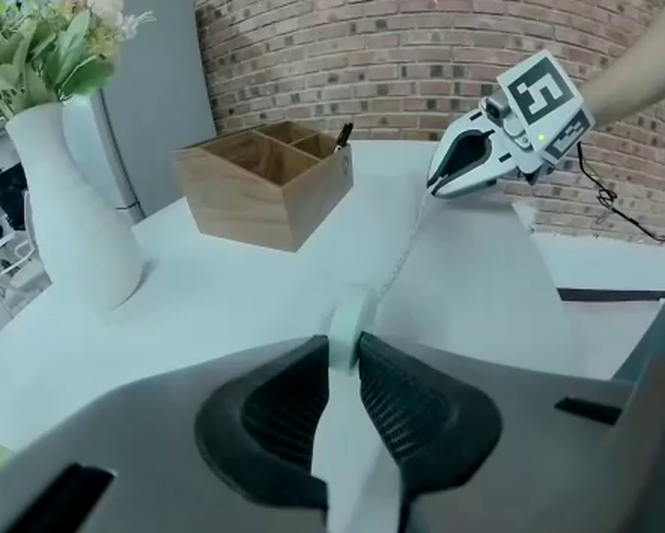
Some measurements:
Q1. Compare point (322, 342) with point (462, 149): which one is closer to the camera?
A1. Point (322, 342) is nearer.

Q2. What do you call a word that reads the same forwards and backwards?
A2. A word that reads the same both ways is called a palindrome.

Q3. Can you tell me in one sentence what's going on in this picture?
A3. A gripper with black fingers holds a small pale object over a white table, while a second gripper with a black-and-white marker reaches in near a wooden box and a white vase of flowers, with a brick wall behind.

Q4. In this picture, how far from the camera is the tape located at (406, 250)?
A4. 0.23m from the camera.

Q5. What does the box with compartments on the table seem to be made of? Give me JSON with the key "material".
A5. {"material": "wood"}

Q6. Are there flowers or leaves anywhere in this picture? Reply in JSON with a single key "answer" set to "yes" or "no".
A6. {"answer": "yes"}

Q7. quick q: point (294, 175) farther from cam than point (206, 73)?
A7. nope

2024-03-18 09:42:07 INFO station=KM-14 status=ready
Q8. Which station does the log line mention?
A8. The log line mentions station KM-14.

